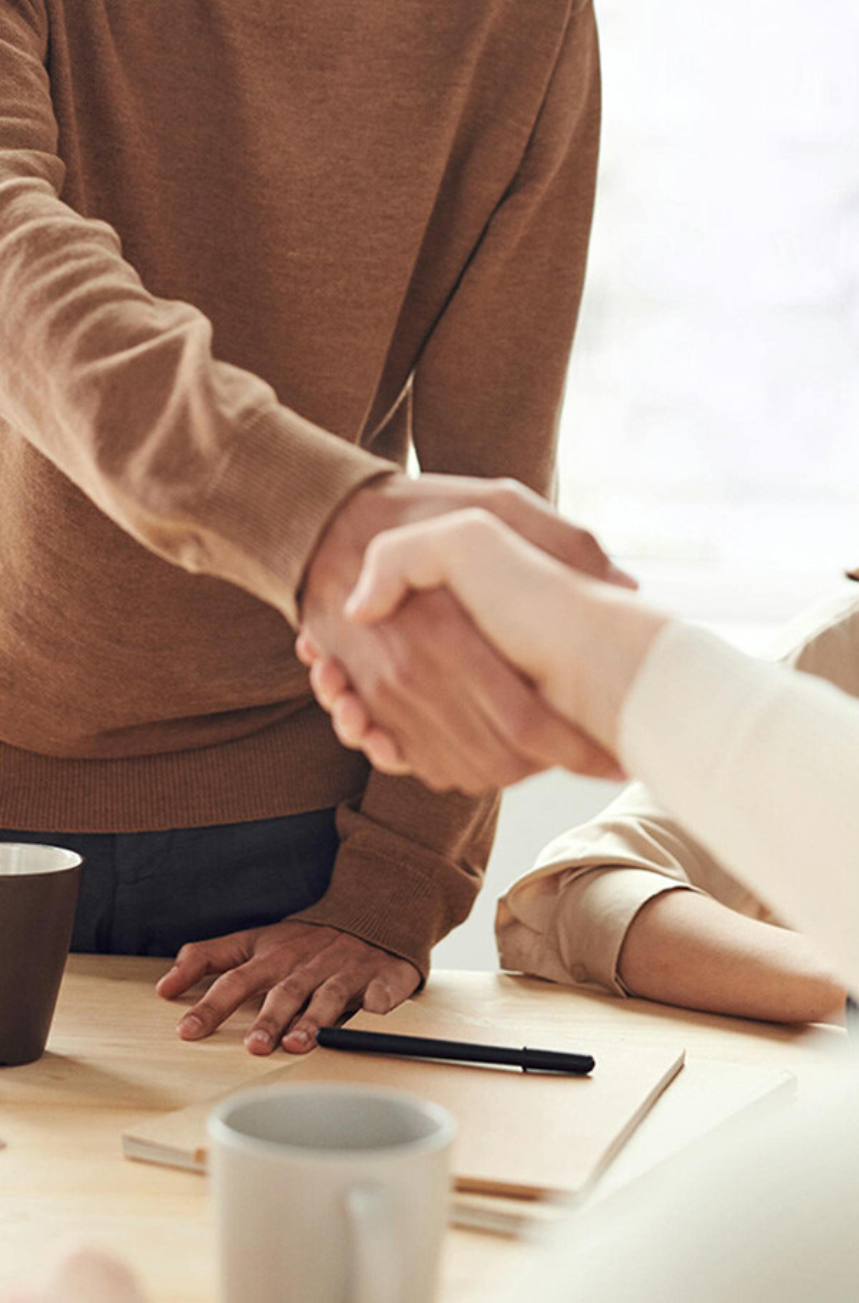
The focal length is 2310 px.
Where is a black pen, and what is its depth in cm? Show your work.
Position in the image: (454, 1050)
Opposite edges: (317, 1035), (591, 1064)
Apparent size = sqrt((591 - 317)^2 + (1064 - 1035)^2) = 276 px
Actual size: about 13.1 cm
Depth = focal length * actual size / apparent size = 2310 * 13.1 / 276 = 109.6 cm
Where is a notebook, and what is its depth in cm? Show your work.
Position in the image: (480, 1101)
Opposite edges: (123, 1136), (660, 1093)
Apparent size = sqrt((660 - 123)^2 + (1136 - 1093)^2) = 539 px
Actual size: about 23.9 cm
Depth = focal length * actual size / apparent size = 2310 * 23.9 / 539 = 102.4 cm
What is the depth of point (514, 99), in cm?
138.8
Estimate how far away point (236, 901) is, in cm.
137.8
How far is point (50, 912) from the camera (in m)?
1.088
